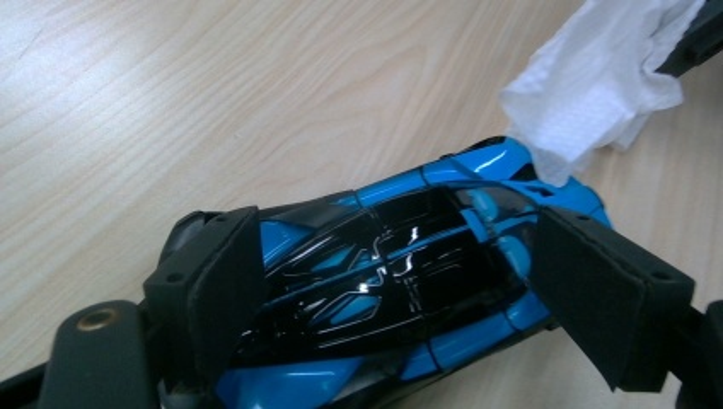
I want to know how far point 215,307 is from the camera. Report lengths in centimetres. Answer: 6.9cm
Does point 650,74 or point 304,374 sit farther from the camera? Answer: point 650,74
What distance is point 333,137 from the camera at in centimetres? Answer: 16.9cm
